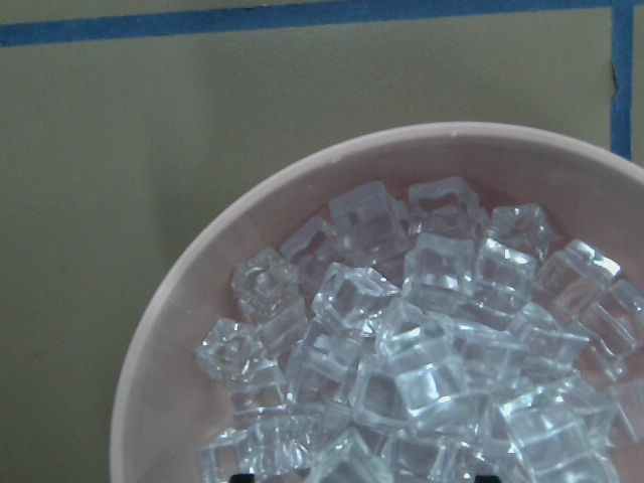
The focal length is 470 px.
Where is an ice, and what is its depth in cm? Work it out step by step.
Pixel: (228, 354)
Edges: (211, 377), (250, 327)
Apparent span = sqrt((250 - 211)**2 + (377 - 327)**2) = 63 px
Real span ~ 2.4 cm
Distance = focal length * real span / apparent span = 470 * 2.4 / 63 = 17.9 cm
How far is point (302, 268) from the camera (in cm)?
17.9
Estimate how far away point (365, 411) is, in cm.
17.0
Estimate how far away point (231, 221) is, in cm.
12.6
